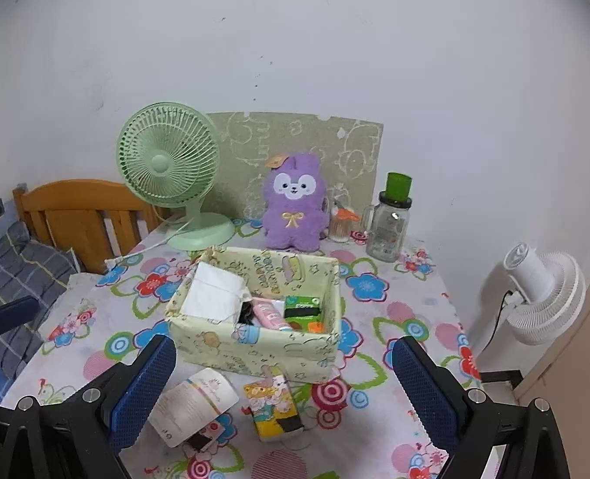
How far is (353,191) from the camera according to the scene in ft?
2.157

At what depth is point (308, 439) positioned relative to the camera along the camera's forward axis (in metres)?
0.238

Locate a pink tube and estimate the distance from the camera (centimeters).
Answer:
(269,312), 35.0 centimeters

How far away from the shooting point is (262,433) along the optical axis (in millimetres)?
226

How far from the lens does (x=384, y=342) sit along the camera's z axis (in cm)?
37.3

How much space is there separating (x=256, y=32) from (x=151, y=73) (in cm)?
30.1

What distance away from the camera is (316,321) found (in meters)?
0.363

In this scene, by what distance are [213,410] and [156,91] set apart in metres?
0.741

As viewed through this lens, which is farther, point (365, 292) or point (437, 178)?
point (437, 178)

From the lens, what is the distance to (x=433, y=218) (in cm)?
65.4

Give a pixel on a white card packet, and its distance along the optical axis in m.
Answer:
[194,404], 0.246 m

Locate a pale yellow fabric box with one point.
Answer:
(255,352)

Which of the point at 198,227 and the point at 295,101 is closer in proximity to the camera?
the point at 295,101

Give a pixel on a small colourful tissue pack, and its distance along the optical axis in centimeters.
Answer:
(274, 408), 25.2 centimeters

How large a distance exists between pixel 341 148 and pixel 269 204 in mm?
221

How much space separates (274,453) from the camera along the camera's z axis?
0.219 m

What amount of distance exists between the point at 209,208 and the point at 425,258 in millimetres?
588

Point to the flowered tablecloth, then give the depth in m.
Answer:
[286,464], 0.209 m

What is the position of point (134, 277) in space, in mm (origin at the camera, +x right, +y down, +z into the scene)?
(-322, 72, 469)

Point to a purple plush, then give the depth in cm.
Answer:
(292,207), 56.8 cm

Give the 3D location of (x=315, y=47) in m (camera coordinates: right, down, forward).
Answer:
(0.052, -0.443, 0.500)

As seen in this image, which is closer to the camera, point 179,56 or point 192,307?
point 192,307

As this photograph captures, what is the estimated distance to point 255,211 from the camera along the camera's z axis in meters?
0.718
